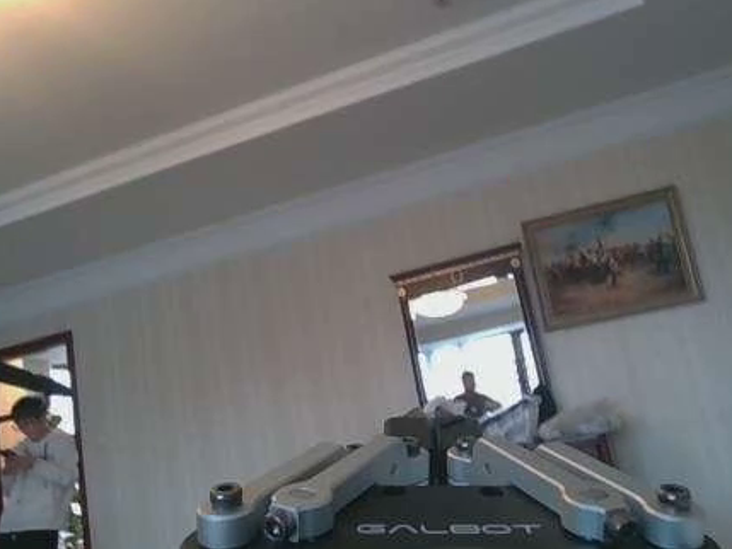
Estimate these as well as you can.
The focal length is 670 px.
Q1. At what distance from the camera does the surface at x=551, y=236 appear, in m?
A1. 3.580 m

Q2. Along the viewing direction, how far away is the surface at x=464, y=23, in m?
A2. 2.764 m

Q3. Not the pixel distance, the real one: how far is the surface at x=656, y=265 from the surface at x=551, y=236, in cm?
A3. 55.2 cm

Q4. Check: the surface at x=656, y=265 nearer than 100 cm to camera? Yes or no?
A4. no

